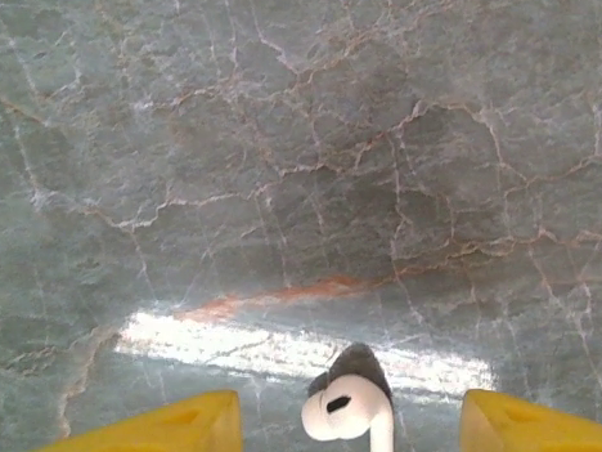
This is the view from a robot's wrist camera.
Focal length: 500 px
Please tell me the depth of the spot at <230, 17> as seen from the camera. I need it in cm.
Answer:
12.4 cm
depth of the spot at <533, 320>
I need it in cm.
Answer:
12.6 cm
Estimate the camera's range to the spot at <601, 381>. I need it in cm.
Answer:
12.6 cm
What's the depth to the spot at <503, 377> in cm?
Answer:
13.0 cm
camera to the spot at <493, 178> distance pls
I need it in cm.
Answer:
12.0 cm
